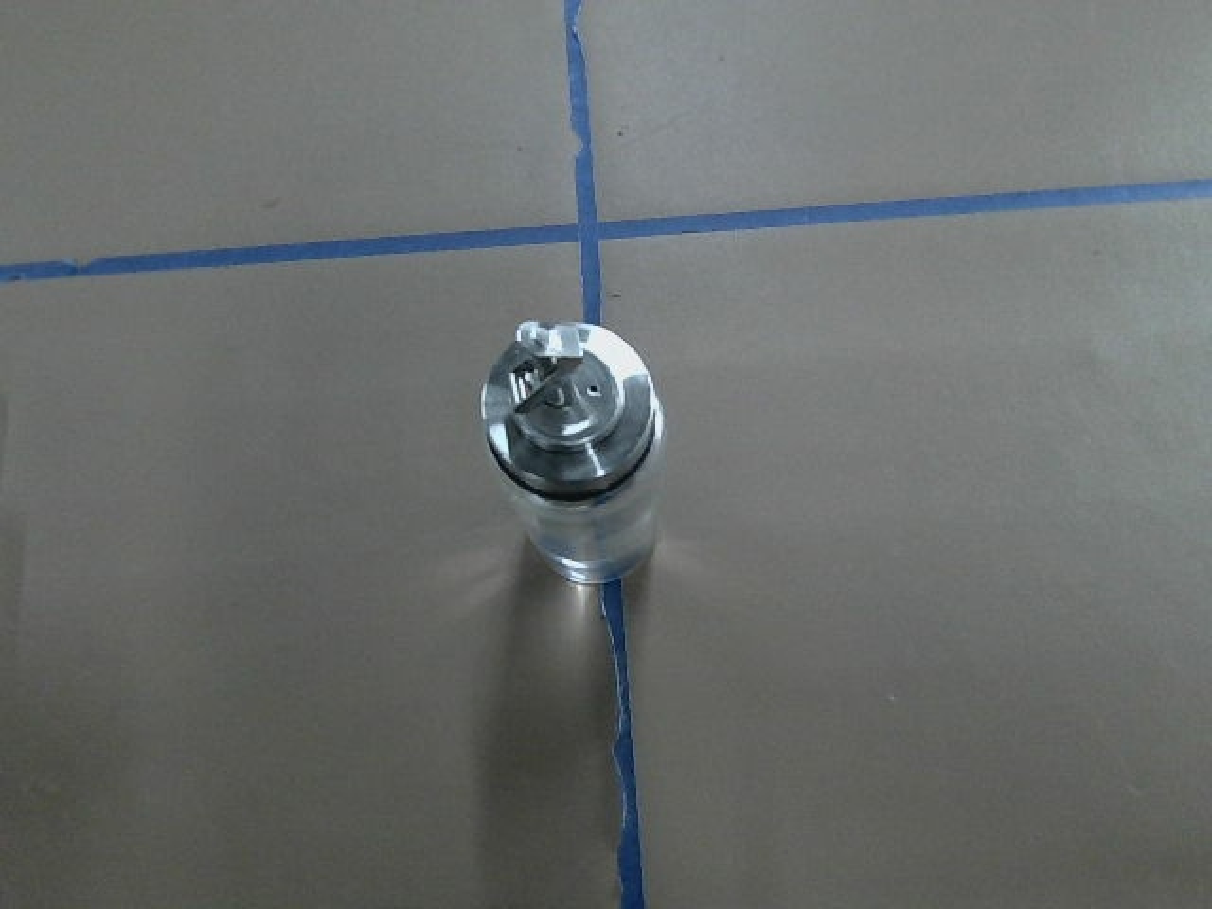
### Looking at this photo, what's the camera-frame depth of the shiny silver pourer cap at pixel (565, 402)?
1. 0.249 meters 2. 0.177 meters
1

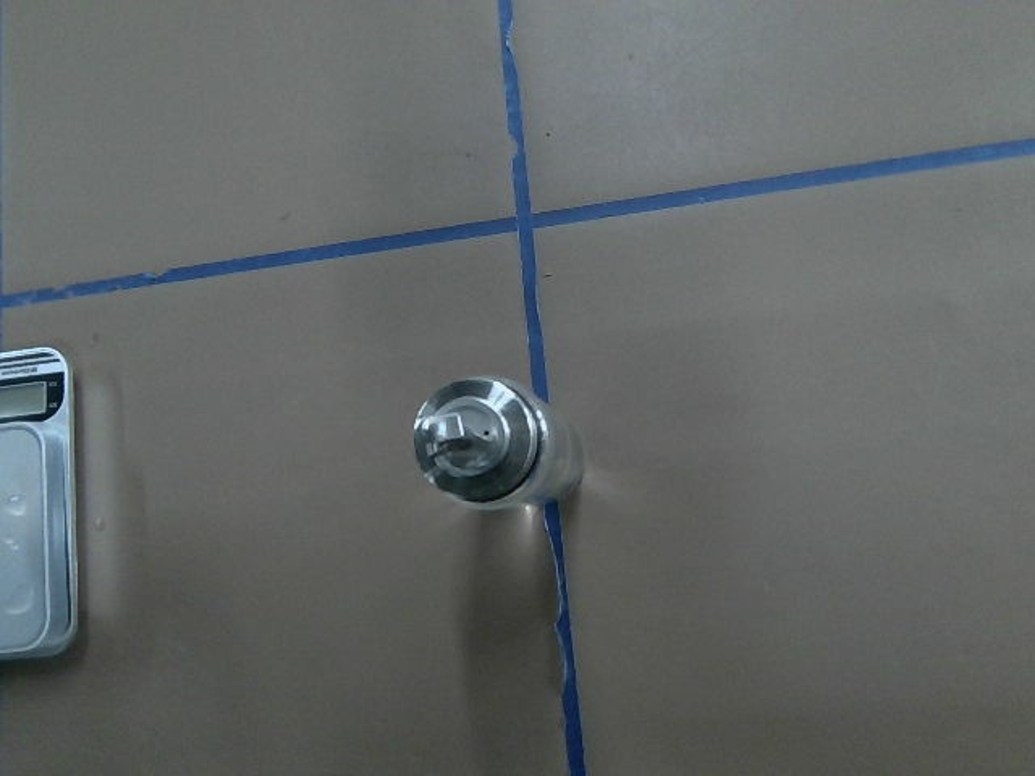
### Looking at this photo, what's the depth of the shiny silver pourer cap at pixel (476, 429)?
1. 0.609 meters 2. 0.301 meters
2

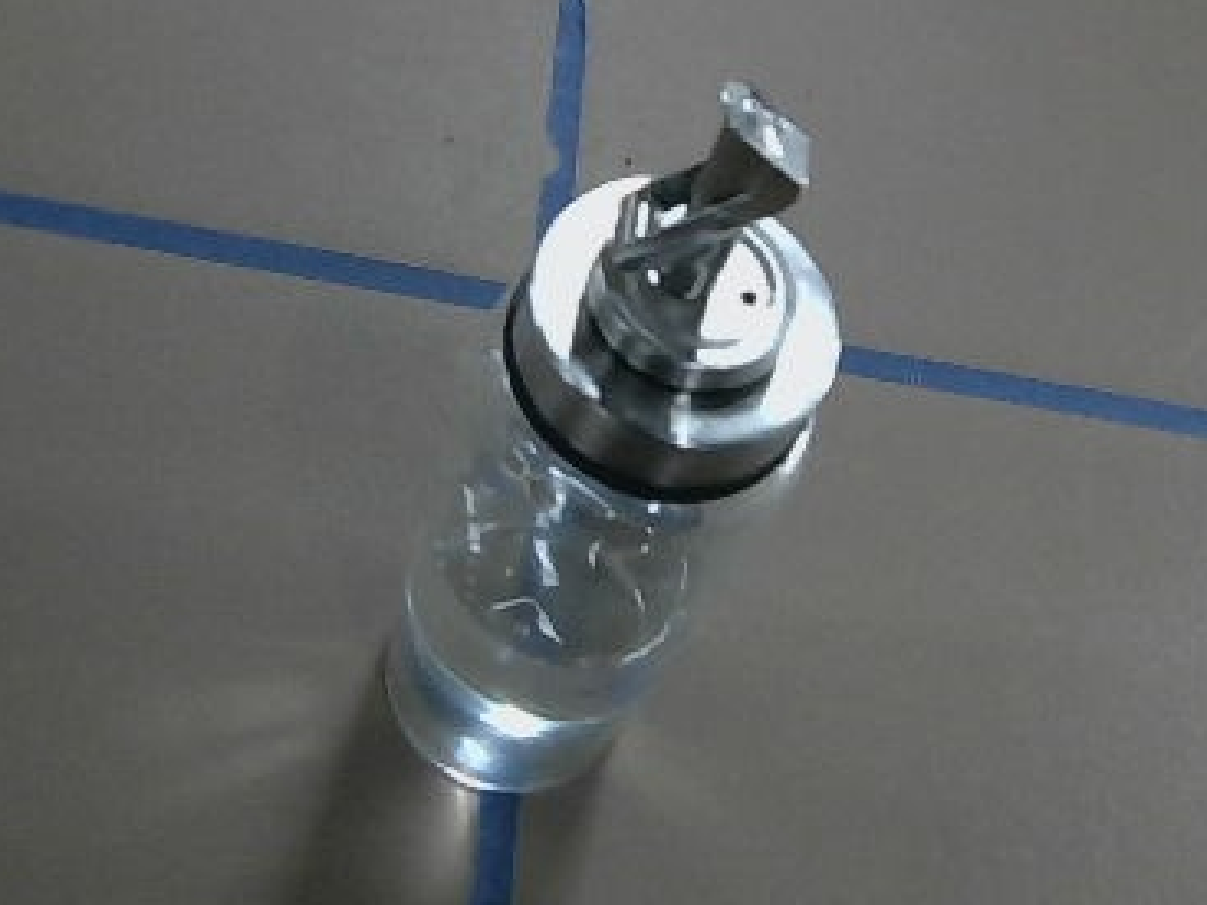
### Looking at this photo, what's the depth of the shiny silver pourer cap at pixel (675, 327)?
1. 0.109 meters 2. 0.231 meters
2

